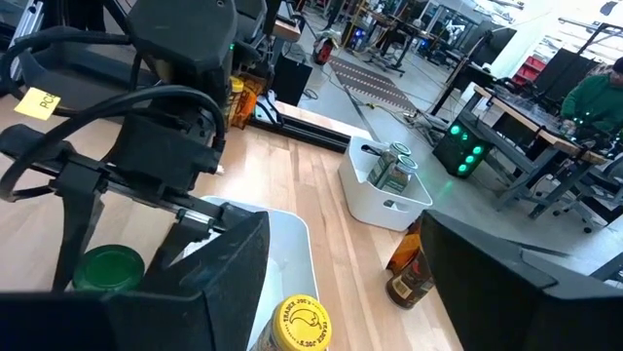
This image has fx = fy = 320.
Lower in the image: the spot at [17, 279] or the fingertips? the spot at [17, 279]
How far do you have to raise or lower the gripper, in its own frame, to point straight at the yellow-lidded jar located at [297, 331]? down: 144 mm
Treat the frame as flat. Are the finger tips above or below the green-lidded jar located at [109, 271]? above
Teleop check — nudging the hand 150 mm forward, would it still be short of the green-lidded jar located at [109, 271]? no
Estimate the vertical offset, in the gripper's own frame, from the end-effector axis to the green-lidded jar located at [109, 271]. down: 89 mm
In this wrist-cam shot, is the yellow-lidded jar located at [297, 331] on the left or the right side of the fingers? left
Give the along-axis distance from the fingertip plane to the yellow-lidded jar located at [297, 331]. ~89 mm
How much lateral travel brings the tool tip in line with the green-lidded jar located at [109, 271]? left: 155 mm
